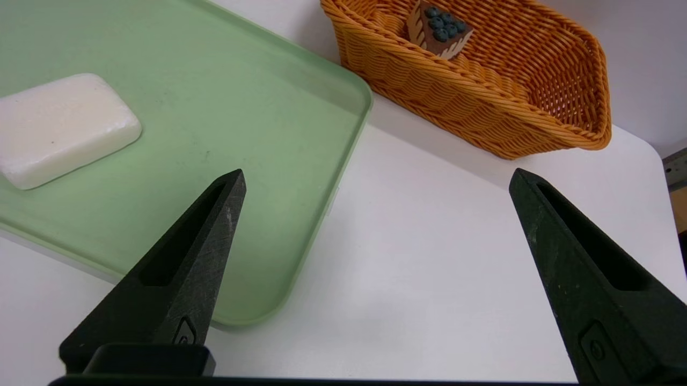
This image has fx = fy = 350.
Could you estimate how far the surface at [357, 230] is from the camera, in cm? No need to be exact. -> 29 centimetres
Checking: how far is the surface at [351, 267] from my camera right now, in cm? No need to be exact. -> 28 centimetres
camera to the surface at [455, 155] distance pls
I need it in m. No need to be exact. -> 0.37 metres
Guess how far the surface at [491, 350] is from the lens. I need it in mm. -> 278 millimetres
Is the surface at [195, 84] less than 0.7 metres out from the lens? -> yep
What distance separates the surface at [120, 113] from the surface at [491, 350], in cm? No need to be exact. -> 34 centimetres
